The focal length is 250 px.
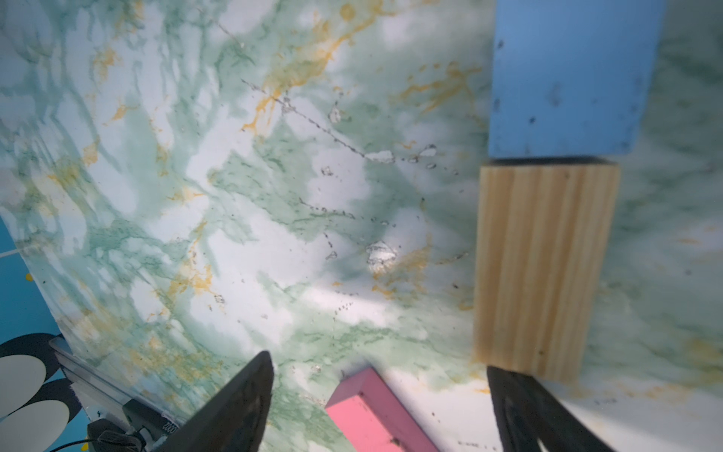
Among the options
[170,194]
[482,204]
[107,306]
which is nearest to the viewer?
[482,204]

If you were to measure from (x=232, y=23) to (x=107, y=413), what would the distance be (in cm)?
51.8

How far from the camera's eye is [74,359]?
344 mm

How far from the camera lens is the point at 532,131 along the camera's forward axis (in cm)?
5.9

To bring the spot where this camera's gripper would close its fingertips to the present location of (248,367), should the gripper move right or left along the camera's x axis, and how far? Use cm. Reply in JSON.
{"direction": "left", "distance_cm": 4.1}

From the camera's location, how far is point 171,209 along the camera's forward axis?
15.1cm

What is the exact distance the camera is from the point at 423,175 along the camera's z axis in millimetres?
87

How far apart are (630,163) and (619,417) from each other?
0.266 feet

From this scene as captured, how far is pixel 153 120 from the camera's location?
13.4cm

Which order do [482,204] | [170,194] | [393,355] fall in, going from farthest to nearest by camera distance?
[170,194] > [393,355] > [482,204]

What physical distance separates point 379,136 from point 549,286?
0.067 m

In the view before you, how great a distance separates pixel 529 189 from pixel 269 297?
13.1 cm

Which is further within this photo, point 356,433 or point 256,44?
point 356,433

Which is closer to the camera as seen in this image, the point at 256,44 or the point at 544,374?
the point at 544,374

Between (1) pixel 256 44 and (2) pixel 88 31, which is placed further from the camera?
(2) pixel 88 31

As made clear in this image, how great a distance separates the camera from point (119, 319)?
239 mm

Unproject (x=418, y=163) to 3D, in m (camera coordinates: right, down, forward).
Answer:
(0.015, -0.018, 0.086)

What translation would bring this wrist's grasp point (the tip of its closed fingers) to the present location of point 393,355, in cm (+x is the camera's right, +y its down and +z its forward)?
(0.8, 0.7, 2.1)

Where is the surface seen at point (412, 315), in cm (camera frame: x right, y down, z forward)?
(1.5, 3.7, 10.6)

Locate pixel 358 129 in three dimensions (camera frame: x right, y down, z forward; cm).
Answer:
(-0.6, -3.1, 9.1)

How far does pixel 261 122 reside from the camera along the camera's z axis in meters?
0.107

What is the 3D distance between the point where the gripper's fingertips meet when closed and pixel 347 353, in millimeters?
38

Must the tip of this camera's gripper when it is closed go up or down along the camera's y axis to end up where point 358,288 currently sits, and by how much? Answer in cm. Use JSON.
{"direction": "up", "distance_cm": 2.3}

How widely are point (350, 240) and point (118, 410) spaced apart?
1.497ft

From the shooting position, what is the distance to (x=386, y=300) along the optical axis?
10.8cm

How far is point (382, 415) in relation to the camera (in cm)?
11.3

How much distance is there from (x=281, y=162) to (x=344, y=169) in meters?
0.031
